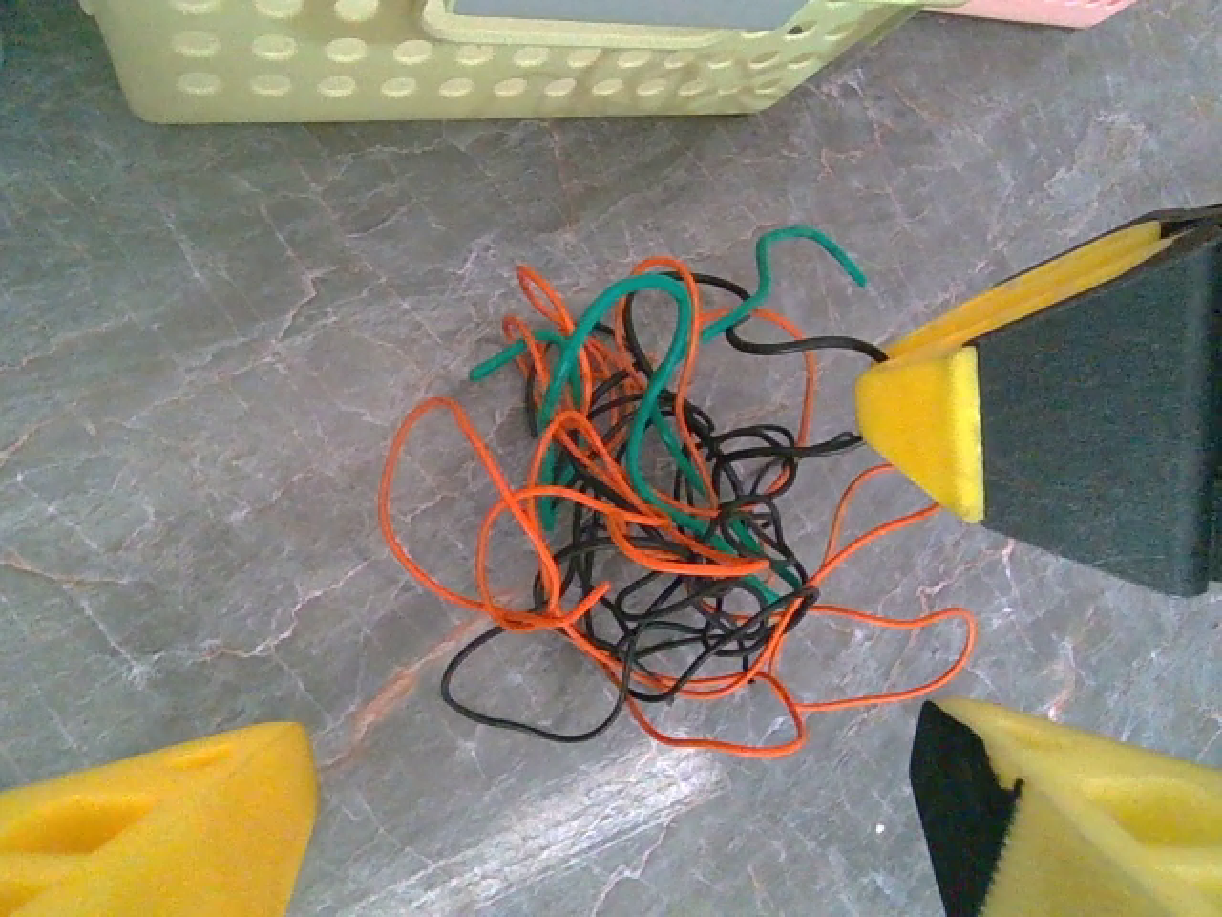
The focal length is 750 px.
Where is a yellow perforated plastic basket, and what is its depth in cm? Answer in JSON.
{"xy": [197, 62], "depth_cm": 15.4}
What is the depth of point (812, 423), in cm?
25.6
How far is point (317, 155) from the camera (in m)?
0.194
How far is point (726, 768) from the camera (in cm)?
22.6
